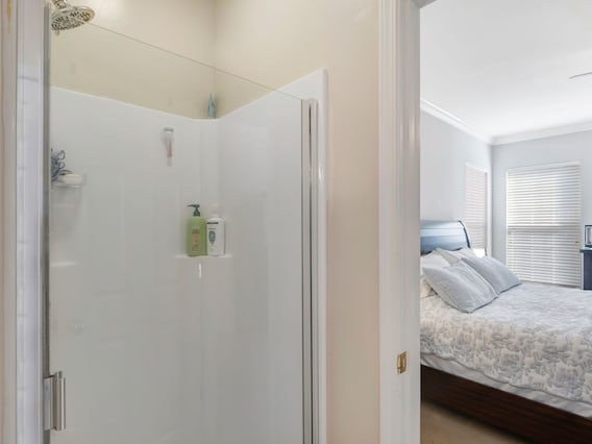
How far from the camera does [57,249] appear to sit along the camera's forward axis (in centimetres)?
109

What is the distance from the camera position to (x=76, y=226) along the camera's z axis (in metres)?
1.34

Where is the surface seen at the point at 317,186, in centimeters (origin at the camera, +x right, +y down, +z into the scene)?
(8, -13, 119)

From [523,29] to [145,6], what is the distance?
7.49ft

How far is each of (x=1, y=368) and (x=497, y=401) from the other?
8.08 feet

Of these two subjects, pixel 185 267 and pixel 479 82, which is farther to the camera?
pixel 479 82

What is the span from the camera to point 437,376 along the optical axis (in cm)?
232

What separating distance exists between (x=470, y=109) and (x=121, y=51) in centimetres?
351

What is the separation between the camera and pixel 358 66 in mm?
1066

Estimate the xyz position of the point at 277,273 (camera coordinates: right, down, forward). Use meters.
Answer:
(-0.07, 0.21, 1.37)

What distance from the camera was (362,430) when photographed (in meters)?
1.06

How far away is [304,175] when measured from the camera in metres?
1.23

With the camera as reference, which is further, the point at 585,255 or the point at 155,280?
the point at 585,255

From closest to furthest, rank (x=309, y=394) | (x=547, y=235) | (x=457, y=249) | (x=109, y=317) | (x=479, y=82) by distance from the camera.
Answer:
(x=309, y=394), (x=109, y=317), (x=479, y=82), (x=457, y=249), (x=547, y=235)

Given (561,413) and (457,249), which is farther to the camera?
(457,249)

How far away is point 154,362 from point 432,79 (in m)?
2.97

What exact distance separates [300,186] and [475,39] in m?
1.91

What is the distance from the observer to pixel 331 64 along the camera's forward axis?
116cm

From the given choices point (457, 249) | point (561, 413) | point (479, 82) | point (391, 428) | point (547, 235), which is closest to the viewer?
point (391, 428)

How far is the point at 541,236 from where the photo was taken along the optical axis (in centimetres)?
450

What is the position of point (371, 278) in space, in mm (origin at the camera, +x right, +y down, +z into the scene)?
(237, 177, 1033)

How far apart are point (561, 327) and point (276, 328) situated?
184 centimetres

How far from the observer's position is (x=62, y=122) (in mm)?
1177
